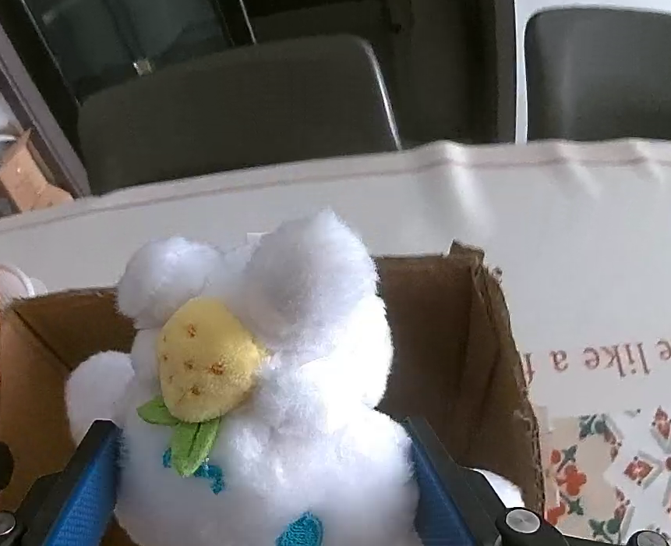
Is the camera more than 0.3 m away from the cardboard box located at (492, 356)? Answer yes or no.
no
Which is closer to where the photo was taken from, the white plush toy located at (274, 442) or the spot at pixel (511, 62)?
white plush toy located at (274, 442)
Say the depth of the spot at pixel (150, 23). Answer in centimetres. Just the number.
121.9
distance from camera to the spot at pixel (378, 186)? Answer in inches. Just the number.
17.9
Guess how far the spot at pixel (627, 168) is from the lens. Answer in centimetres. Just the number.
41.9
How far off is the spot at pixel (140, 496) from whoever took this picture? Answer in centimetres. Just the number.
9.4
